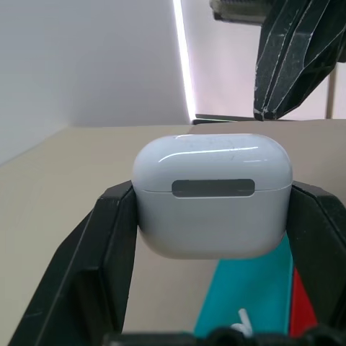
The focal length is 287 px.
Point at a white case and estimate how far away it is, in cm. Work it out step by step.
Location: (212, 192)
Edge pixels: (137, 196), (288, 196)
Size in the image = 288 - 137 = 151 px
Actual size ~ 4.5 cm
Depth = focal length * actual size / size in the image = 287 * 4.5 / 151 = 8.6 cm
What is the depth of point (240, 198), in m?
0.086
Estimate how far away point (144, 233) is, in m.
0.094
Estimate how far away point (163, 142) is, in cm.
8.3
